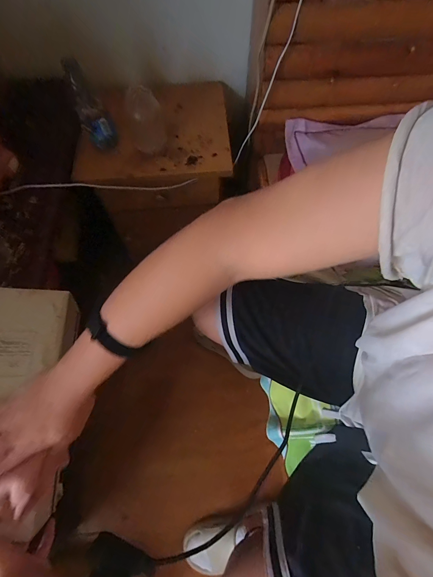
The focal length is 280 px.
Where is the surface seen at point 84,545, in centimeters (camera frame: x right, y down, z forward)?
(-35.2, 68.9, 76.0)

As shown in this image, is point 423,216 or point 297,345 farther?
point 297,345

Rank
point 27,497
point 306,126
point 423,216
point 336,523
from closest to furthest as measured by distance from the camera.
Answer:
1. point 423,216
2. point 27,497
3. point 336,523
4. point 306,126

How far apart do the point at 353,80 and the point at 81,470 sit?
1185 mm

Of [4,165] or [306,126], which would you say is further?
[306,126]

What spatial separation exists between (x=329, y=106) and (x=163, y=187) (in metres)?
0.45

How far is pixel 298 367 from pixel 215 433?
545 millimetres

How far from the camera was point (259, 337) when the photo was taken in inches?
18.20

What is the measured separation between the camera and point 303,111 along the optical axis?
2.263 ft

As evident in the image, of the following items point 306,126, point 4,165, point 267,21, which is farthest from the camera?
point 306,126

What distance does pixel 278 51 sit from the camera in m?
0.57

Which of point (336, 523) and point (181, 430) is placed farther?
point (181, 430)

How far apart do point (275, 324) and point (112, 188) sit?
527 mm

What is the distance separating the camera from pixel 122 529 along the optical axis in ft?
2.57

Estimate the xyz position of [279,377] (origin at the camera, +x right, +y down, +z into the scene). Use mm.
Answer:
(115, 162, 516)

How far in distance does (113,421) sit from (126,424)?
4.0 cm

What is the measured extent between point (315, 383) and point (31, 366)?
0.43 m

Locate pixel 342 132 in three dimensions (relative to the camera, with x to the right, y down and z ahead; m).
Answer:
(0.304, -0.378, 0.687)

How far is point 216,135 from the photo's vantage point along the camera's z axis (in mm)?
716

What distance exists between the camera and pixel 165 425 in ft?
2.89

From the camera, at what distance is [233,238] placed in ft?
0.85

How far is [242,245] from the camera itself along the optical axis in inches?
10.25

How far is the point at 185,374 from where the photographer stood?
3.011 feet
